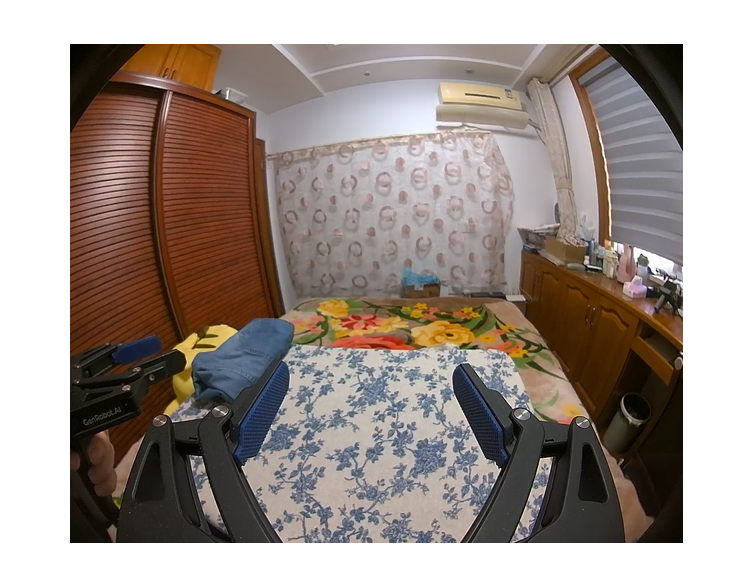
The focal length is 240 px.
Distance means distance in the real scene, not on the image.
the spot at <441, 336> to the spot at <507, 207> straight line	5.1 ft
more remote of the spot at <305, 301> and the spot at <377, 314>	the spot at <305, 301>
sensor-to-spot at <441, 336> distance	3.7 ft
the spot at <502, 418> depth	0.2 ft
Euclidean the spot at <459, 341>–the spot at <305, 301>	3.6 ft
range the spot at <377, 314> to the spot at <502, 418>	4.5 ft
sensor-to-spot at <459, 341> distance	3.5 ft
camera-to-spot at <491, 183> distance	6.0 ft
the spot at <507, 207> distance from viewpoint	6.1 ft
